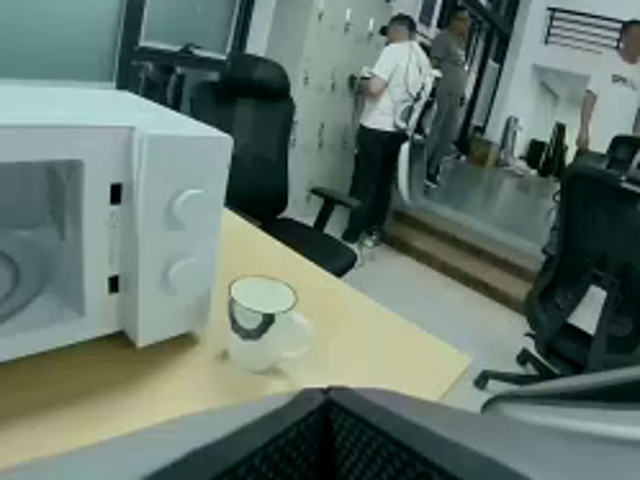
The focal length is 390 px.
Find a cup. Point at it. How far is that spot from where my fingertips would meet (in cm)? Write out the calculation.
Where the fingertips would meet: at (335, 386), depth ≈ 11.0 cm
Cup: at (271, 332), depth ≈ 38.2 cm
Ahead = object depth − fingertip depth = 38.2 − 11.0 = 27.2 cm
Right of the fingertips ≈ -4.7 cm
Down from the fingertips ≈ 7.2 cm
Total distance = √(ahead² + right² + down²) = √(27.2² + (-4.7)² + 7.2²) = 28.5 cm
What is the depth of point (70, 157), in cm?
28.3
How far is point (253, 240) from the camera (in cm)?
71.6
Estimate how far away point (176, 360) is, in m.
0.389
